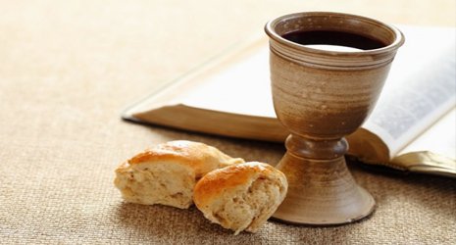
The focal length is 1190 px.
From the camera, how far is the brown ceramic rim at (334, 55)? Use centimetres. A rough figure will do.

Roughly 78 cm

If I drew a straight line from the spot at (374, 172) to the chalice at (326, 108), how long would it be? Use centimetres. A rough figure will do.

Roughly 14 cm

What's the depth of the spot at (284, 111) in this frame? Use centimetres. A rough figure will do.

Roughly 82 cm

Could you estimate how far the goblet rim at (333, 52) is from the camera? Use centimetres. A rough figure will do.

Roughly 78 cm

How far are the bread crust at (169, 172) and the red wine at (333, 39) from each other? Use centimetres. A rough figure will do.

Roughly 15 cm

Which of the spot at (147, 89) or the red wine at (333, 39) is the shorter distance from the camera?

The red wine at (333, 39)

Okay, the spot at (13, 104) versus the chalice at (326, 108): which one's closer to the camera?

The chalice at (326, 108)

